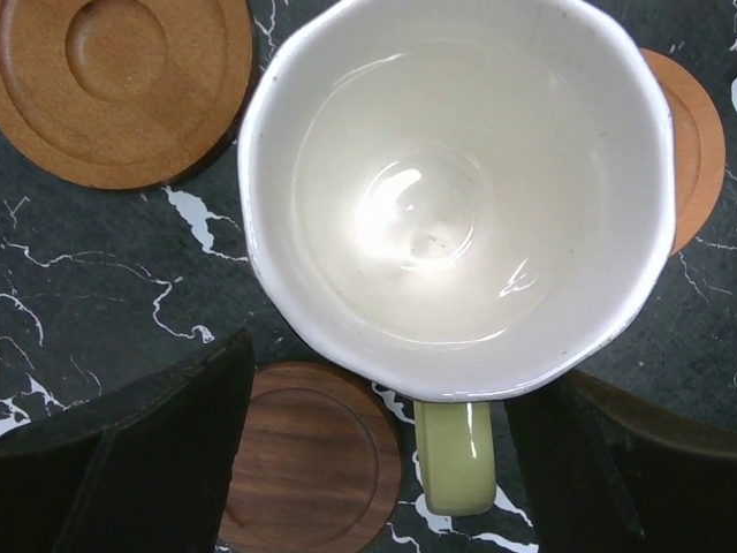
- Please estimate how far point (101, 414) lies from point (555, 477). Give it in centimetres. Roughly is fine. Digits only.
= 9
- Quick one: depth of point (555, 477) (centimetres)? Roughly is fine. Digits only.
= 10
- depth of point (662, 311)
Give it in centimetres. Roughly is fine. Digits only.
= 20
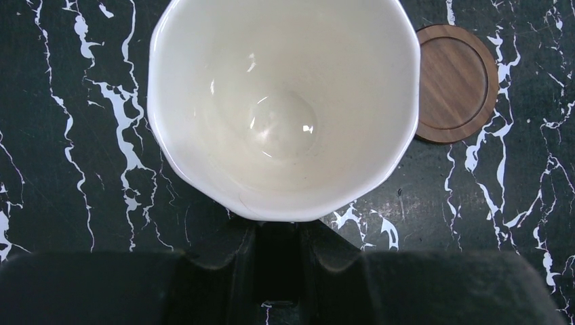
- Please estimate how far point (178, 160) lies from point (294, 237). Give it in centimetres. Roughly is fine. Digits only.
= 5
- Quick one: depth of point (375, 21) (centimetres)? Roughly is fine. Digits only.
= 9
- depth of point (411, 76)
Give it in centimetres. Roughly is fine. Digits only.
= 9
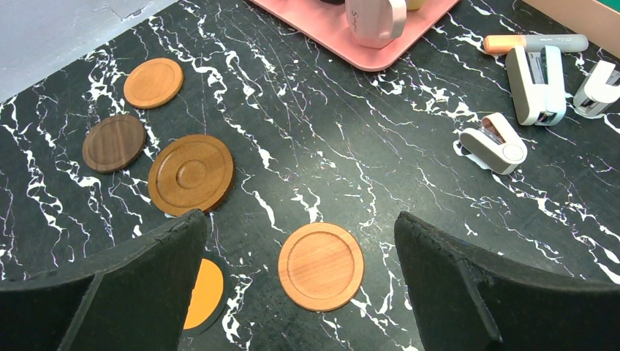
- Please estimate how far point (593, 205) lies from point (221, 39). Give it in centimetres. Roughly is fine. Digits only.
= 52
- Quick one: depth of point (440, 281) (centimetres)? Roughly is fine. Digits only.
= 10
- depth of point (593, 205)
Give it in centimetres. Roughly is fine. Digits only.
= 32
